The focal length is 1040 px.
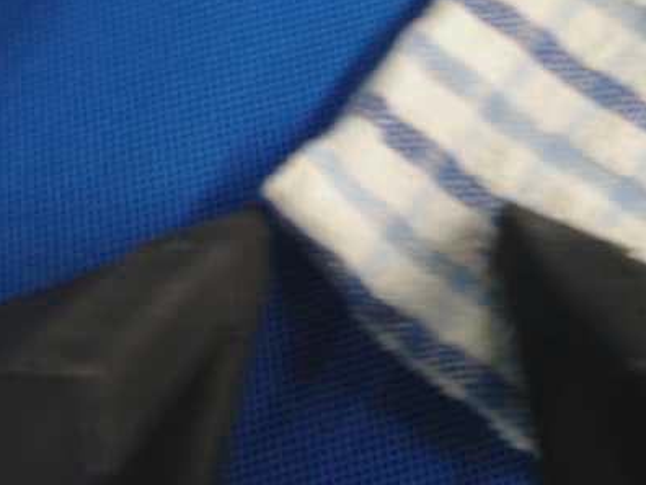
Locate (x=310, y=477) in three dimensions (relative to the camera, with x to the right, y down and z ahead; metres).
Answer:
(-0.002, 0.035, 0.157)

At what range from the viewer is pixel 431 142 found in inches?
6.52

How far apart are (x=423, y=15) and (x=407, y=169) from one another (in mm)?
28

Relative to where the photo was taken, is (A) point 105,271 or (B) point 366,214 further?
(B) point 366,214

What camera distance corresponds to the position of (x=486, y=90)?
16.8 cm

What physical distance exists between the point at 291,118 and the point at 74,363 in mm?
83

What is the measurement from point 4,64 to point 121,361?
0.096 metres

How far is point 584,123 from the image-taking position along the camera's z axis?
6.55 inches

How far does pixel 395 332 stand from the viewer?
15.8 centimetres

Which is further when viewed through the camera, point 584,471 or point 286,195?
point 286,195

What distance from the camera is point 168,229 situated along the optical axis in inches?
6.65

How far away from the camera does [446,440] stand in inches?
6.15

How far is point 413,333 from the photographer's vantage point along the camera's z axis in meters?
0.158

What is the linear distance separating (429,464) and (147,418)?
57mm

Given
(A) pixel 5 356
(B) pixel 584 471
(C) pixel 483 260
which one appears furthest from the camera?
(C) pixel 483 260

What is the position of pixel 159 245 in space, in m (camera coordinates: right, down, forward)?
(-0.022, 0.000, 0.138)

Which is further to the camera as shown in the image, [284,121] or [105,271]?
[284,121]

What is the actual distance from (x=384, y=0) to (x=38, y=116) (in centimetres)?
6.2

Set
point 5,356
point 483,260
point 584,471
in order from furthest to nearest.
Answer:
point 483,260, point 584,471, point 5,356

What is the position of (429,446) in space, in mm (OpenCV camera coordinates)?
(16, 30, 156)

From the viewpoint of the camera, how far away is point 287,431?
0.522 feet

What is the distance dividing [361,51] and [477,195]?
0.106 feet

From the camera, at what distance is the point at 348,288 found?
0.524 ft
